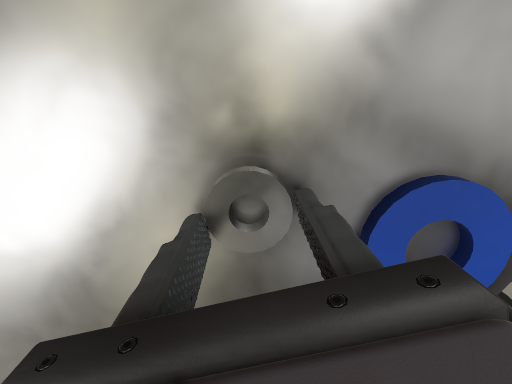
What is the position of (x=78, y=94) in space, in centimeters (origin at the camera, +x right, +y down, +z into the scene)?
(-10.6, -5.8, 16.9)

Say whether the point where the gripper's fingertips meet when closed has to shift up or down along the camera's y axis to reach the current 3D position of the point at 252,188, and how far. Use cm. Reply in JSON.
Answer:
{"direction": "up", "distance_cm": 1.9}

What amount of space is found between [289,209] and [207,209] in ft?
0.170

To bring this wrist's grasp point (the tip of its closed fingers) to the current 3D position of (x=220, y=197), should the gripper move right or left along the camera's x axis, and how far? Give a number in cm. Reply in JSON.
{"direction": "left", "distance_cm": 1.9}

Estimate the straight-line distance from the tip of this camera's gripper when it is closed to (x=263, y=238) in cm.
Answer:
1.5

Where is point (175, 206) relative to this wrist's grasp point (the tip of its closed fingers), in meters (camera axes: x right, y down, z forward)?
(-0.051, -0.007, 0.006)

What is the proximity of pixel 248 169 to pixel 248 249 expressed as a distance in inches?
2.10

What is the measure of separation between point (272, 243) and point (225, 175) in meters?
0.054

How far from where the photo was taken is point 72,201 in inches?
7.42

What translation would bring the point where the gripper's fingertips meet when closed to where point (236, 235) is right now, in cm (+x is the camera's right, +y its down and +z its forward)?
(-1.0, 1.1, -0.1)

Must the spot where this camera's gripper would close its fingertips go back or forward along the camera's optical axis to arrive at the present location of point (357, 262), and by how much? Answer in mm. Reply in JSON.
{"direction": "back", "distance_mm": 92}

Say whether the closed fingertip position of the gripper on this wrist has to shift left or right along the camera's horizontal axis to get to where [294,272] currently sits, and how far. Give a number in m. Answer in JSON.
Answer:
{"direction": "right", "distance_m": 0.031}

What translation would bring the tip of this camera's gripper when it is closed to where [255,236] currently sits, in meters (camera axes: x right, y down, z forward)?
(0.003, 0.012, 0.000)

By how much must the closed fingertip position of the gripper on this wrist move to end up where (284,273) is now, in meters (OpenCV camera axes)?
(0.024, 0.043, 0.023)

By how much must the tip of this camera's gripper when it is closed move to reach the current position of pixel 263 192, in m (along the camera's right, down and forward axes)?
(0.008, -0.017, -0.009)

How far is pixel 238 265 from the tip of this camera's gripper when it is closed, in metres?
0.043

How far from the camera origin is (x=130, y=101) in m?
0.171

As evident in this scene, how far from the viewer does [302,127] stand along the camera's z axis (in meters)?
0.177

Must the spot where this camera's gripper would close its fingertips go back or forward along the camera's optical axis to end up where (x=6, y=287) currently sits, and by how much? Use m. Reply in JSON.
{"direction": "forward", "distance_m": 0.022}

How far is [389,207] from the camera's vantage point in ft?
0.592
